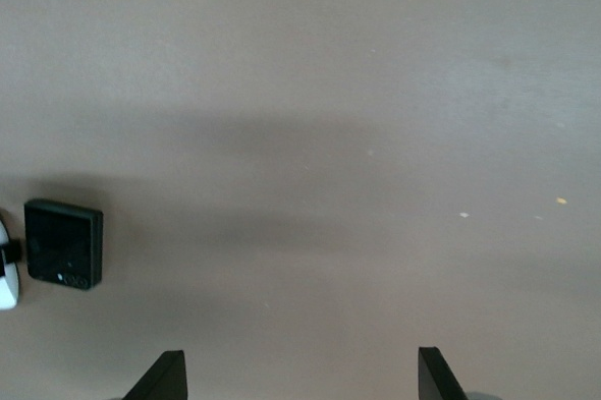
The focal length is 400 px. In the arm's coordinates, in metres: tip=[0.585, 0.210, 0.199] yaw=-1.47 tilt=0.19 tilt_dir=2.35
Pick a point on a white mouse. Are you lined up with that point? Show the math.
White mouse: at (10, 287)
Spot straight below the gripper: (347, 225)
Error right in the image ≈ -0.353 m
Error up in the image ≈ -0.072 m
Image right, in the arm's axes = (cos(yaw), sin(yaw)) = (cos(-1.47), sin(-1.47)) = (0.101, -0.995)
Image up, in the arm's axes = (-sin(yaw), cos(yaw)) = (0.995, 0.101)
Move = error right × image right + error up × image up = -0.353 × (0.101, -0.995) + (-0.072) × (0.995, 0.101) = (-0.107, 0.344) m
New position = tip + move = (0.585, 0.210) + (-0.107, 0.344) = (0.478, 0.554) m
Distance to move = √((-0.107)² + 0.344²) = 0.360 m
Lined up (within 0.02 m)? 0.360 ≥ 0.02, so no
